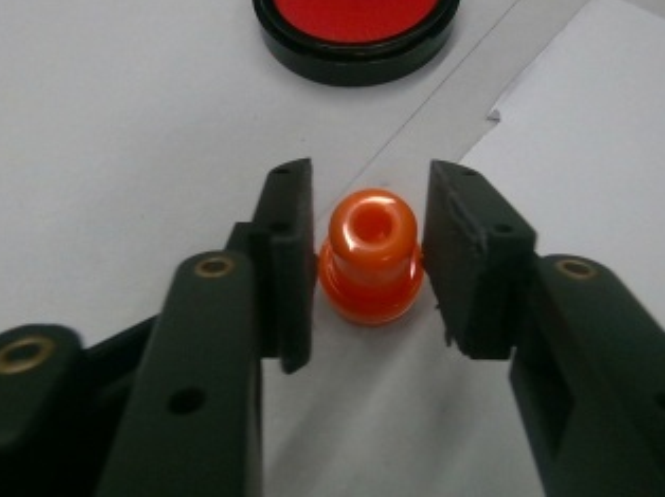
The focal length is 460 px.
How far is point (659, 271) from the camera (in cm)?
11.8
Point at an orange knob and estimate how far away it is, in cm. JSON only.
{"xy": [371, 269], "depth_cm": 9.8}
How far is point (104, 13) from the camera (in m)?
0.162
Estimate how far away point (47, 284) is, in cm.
12.3
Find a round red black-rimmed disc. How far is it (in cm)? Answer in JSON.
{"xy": [352, 37], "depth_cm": 13.8}
